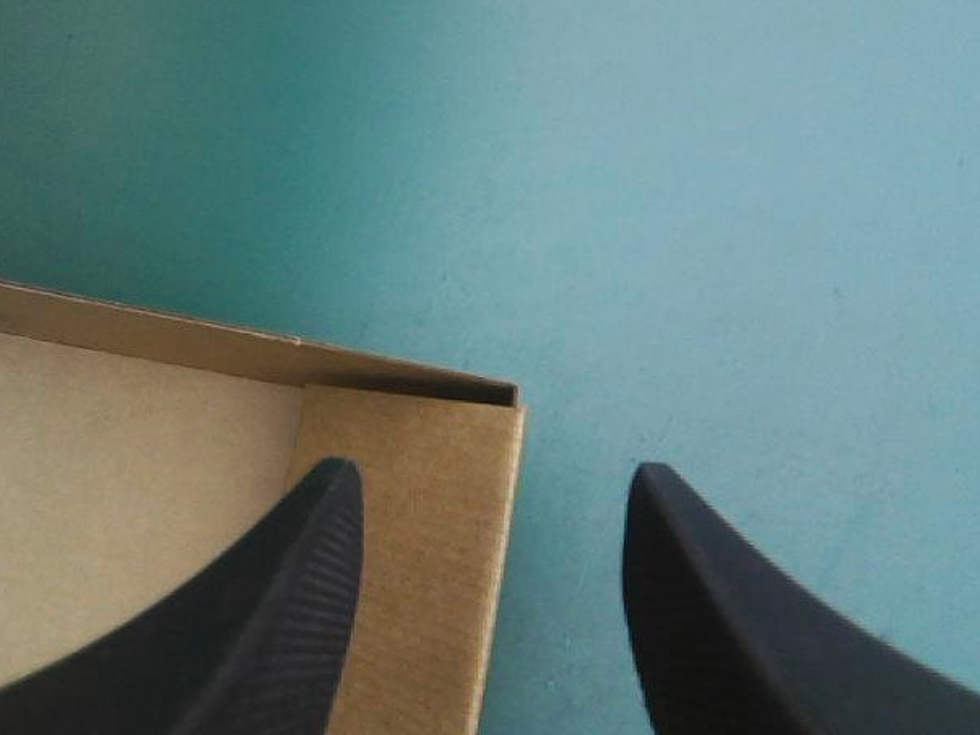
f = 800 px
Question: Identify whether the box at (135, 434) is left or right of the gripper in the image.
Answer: Left

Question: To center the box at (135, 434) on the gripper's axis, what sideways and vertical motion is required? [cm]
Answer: 14 centimetres left / 9 centimetres down

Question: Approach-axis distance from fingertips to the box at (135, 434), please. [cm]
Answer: 18 centimetres

